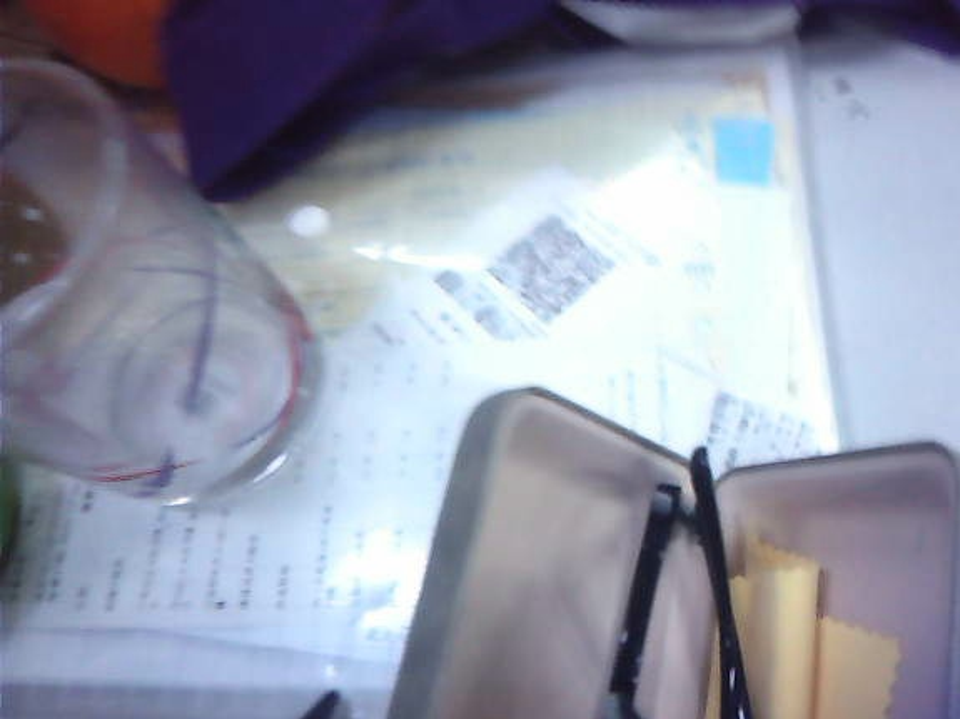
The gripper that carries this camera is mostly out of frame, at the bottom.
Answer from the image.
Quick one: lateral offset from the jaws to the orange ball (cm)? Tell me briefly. From here, 13.7 cm to the left.
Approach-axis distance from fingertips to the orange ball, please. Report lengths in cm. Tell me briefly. About 21.0 cm, forward only.
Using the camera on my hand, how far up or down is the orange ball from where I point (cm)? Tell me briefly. That's 6.5 cm up, gripper frame.
